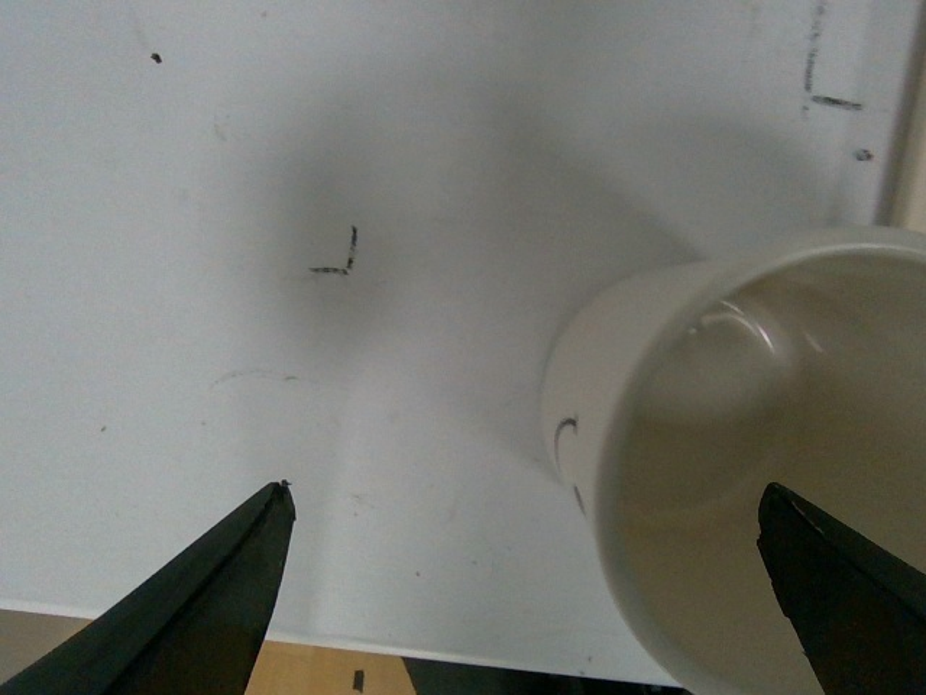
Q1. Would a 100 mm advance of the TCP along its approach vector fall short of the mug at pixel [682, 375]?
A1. nope

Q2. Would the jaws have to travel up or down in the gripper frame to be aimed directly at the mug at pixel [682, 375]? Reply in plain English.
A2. In the tool frame, pointing straight at the mug at pixel [682, 375] requires the gripper to move down.

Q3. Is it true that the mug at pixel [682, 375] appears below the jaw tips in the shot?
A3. Nope.

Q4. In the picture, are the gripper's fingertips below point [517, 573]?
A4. Nope.

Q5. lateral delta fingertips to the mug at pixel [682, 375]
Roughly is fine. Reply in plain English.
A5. The arm's lateral step to align the jaws with the mug at pixel [682, 375] is 62 mm to the right.

